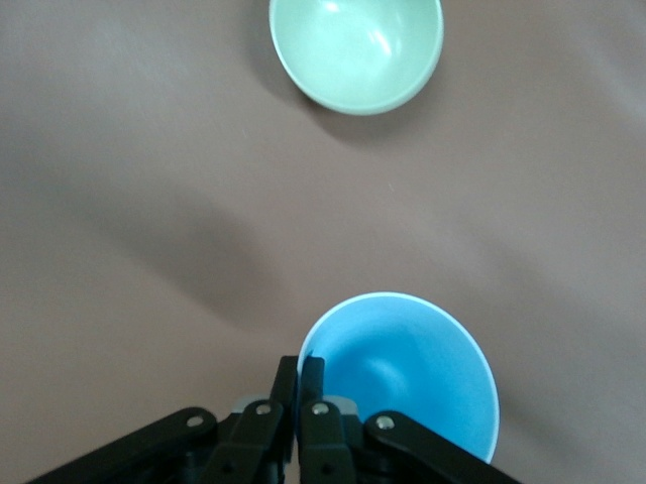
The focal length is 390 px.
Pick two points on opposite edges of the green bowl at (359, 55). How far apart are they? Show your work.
Real size ~ 12.5 cm
Edges: (279, 57), (438, 57)
Size in pixels = 438 - 279 = 159 px
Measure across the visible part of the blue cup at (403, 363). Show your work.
Real size ~ 7.5 cm
Edges: (309, 332), (496, 394)
Size in pixels = sqrt((496 - 309)**2 + (394 - 332)**2) = 197 px
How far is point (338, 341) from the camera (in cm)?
17.9
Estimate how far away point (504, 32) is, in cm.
36.8
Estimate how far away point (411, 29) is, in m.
0.327
